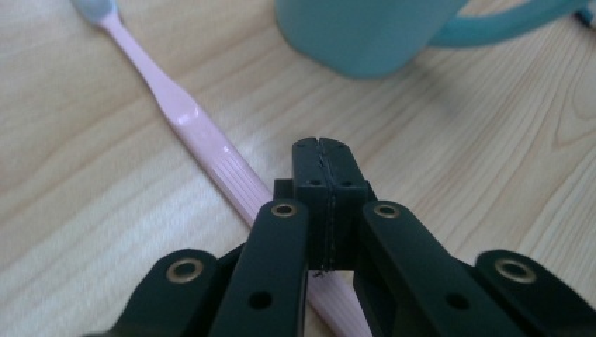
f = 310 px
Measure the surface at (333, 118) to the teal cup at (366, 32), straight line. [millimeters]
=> ~34 mm
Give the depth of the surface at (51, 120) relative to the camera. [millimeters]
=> ~103 mm
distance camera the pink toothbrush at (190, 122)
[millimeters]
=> ~112 mm
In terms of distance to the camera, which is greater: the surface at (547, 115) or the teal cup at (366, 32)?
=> the surface at (547, 115)
